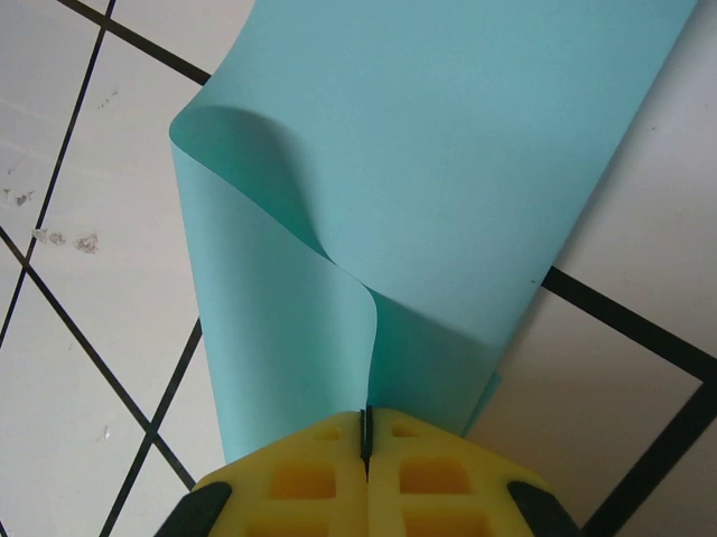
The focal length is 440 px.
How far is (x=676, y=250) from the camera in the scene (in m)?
0.070

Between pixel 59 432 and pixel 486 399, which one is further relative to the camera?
pixel 59 432

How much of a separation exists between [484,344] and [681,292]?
3.3 cm

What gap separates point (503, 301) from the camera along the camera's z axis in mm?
83

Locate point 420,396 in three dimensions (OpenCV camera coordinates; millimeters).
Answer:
(13, 25, 89)

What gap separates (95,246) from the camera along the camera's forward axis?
154 mm

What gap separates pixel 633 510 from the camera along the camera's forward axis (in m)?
0.072

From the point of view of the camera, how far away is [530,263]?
8.1 centimetres

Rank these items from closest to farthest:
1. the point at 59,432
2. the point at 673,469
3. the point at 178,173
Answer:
the point at 673,469 → the point at 178,173 → the point at 59,432

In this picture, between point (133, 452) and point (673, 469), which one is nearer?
point (673, 469)

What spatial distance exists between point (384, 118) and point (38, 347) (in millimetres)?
165

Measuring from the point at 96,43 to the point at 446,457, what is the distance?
0.178m

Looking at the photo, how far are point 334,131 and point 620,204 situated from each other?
0.197 ft

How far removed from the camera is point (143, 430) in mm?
137

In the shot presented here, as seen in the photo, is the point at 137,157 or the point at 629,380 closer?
the point at 629,380

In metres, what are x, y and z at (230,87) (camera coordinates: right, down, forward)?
(-0.034, -0.050, 0.118)

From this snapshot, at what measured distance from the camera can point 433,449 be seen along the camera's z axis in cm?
7.3

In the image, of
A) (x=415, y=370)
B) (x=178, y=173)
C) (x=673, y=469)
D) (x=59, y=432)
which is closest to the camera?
(x=673, y=469)

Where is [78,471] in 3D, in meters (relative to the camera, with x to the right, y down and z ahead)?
(-0.099, 0.070, 0.155)

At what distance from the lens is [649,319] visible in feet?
0.235

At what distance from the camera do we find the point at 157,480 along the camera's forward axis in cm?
13.3

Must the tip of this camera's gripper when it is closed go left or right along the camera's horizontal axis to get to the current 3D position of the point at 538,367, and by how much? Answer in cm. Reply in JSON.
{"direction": "right", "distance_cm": 3.1}

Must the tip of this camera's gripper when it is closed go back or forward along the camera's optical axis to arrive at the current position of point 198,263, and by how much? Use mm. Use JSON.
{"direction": "forward", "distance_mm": 29}

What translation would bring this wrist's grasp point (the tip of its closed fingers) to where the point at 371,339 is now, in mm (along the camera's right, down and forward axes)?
(1, -20, 1)

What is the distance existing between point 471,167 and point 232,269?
0.211ft

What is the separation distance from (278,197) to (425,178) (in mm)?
38

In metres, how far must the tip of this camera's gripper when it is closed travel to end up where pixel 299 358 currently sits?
0.024
